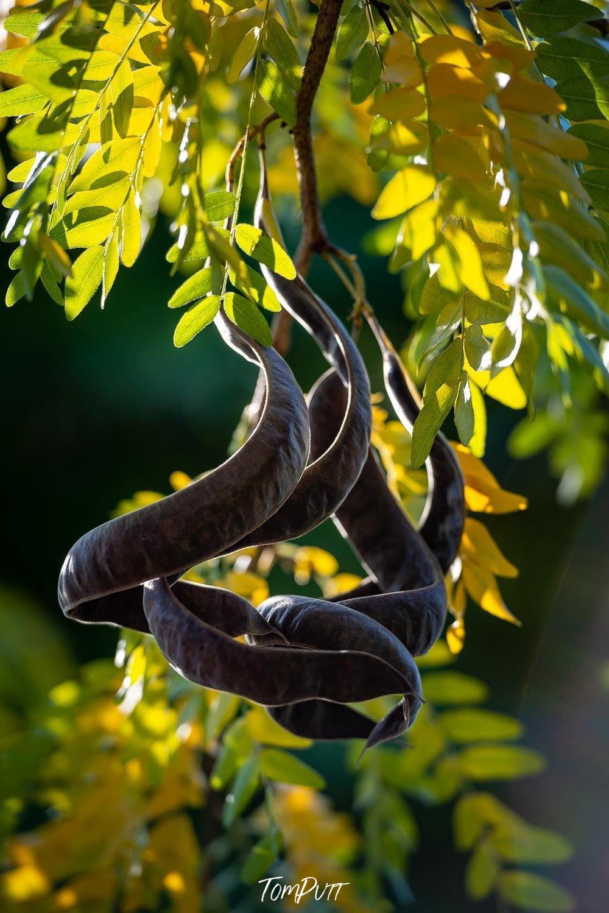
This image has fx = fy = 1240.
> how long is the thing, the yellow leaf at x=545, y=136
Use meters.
Roughly 0.026 m
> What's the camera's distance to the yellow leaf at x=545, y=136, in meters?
Roughly 0.362 m
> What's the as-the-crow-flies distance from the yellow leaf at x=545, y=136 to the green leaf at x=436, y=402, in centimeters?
Roughly 8.9 cm
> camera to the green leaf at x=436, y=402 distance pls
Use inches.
Roughly 15.7 in
